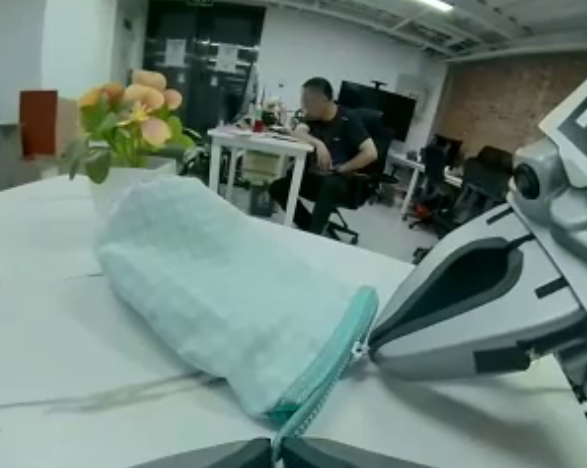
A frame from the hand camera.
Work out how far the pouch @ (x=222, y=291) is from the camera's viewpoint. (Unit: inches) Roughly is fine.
Approx. 6 in
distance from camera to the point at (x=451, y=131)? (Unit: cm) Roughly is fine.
Approx. 418 cm
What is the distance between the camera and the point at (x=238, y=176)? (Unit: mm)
Approx. 3291 mm
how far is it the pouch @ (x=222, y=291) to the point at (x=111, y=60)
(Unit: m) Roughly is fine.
Approx. 4.47 m
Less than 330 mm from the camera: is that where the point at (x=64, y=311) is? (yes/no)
Yes
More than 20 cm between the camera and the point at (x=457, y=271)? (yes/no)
No
